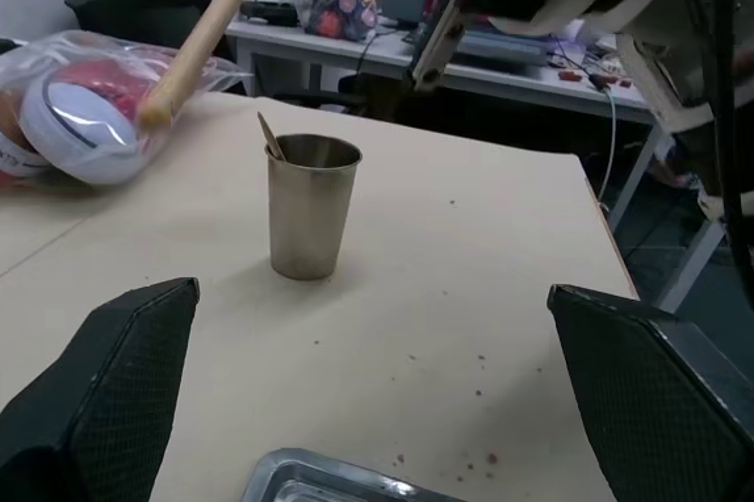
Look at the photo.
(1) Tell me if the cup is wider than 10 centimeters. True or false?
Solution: False
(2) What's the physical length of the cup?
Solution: 9.8 centimeters
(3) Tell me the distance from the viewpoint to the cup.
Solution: 32.6 centimeters
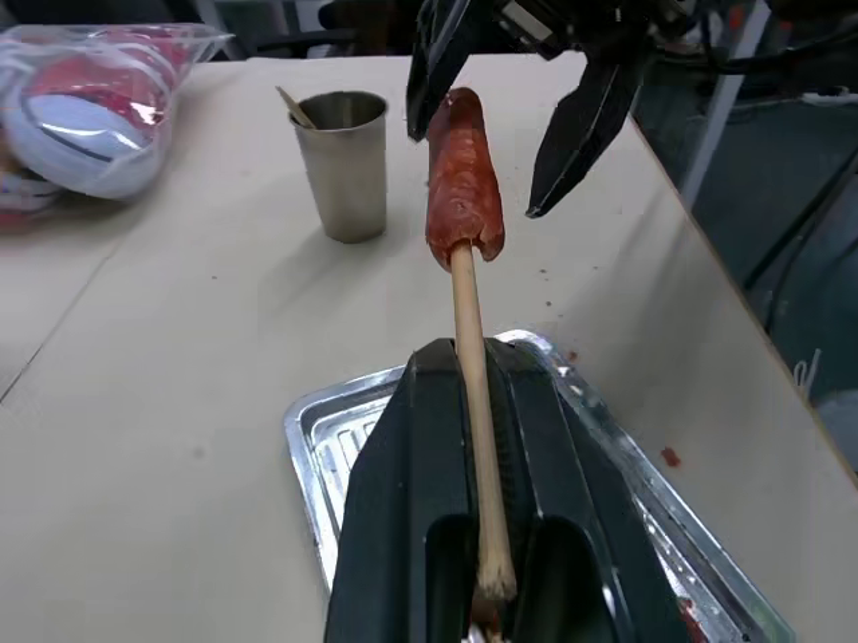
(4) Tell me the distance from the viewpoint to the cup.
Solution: 33.0 centimeters
